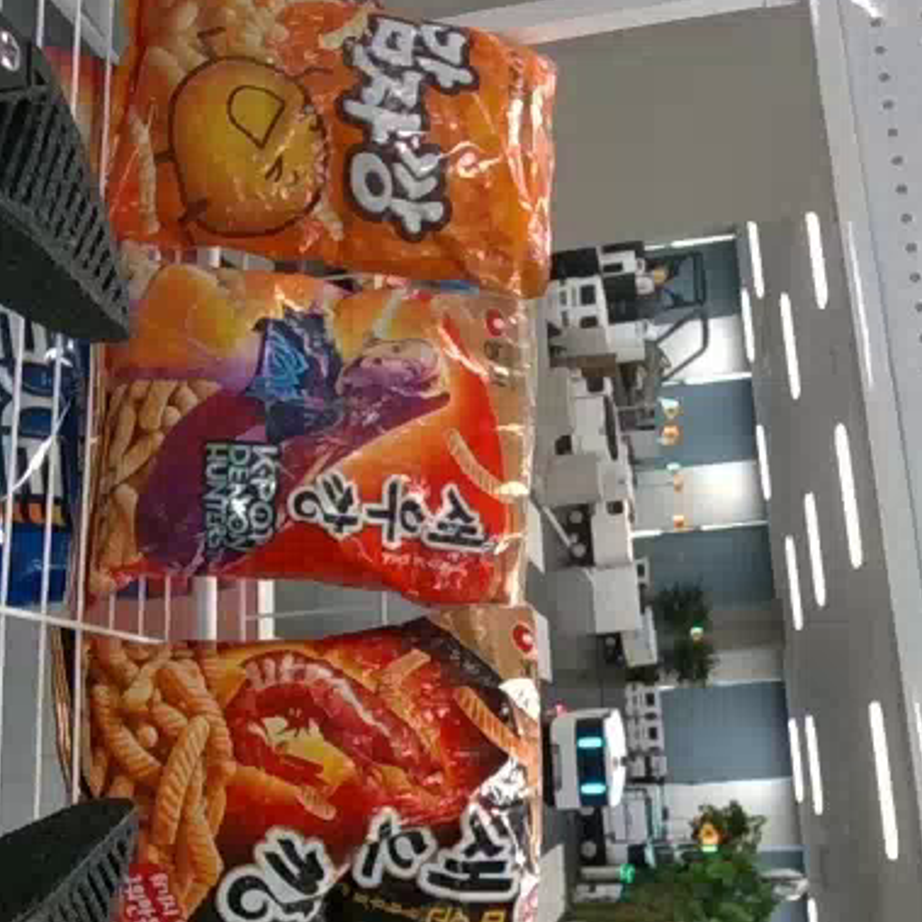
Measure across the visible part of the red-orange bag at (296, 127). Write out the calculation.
Actual size ≈ 21.2 cm
Edges: (127, 104), (553, 162)
Size in the image = √((553 − 127)² + (162 − 104)²) = 430 px
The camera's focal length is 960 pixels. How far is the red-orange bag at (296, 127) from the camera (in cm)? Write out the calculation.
Depth = focal length × actual size / size in the image = 960 × 21.2 / 430 = 47.3 cm
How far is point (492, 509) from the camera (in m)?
0.443
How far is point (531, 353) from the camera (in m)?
0.479
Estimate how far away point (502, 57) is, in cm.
51.0
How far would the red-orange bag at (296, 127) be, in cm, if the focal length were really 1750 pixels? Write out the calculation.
Depth = focal length × actual size / size in the image = 1750 × 21.2 / 430 = 86.3 cm
